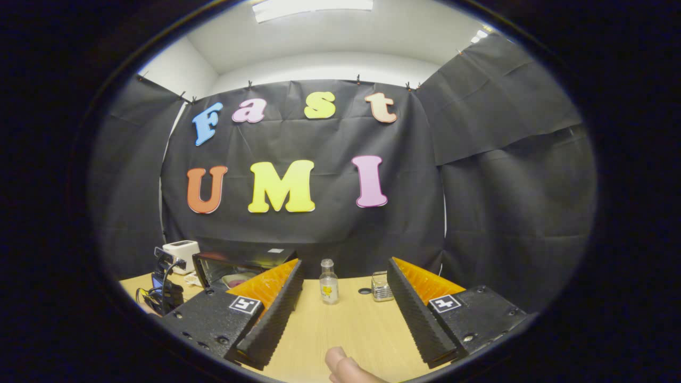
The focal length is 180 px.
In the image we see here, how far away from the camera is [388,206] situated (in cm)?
88.8

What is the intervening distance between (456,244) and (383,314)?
0.627m

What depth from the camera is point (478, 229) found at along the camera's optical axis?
2.051 feet

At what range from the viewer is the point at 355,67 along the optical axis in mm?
1101

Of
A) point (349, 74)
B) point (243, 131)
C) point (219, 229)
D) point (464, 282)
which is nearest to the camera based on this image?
point (464, 282)

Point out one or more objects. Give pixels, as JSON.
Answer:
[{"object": "oven", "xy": [239, 268]}]

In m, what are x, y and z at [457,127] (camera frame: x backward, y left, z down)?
(-0.732, -0.645, -0.426)

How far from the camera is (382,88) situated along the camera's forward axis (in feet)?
3.367

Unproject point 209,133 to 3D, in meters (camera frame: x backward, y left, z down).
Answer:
(-0.795, 0.871, -0.453)

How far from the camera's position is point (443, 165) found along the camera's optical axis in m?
0.891

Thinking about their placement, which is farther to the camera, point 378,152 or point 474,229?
point 378,152

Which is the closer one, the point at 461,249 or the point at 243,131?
the point at 461,249

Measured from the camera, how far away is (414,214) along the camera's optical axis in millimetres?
894

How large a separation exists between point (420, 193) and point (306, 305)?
844mm

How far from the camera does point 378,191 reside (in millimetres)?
887

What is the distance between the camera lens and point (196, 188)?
2.473 ft

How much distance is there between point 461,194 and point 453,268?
471 millimetres

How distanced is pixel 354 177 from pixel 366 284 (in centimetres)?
59.3
